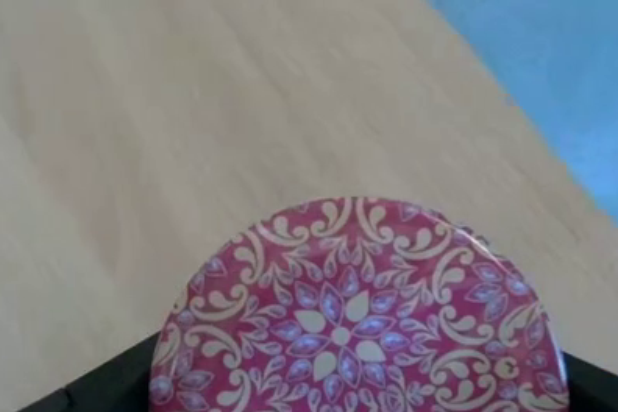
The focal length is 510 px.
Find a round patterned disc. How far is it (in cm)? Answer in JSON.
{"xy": [358, 395], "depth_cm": 7.6}
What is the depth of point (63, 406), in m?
0.068
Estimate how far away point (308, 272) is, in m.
0.077
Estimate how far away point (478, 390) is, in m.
0.075
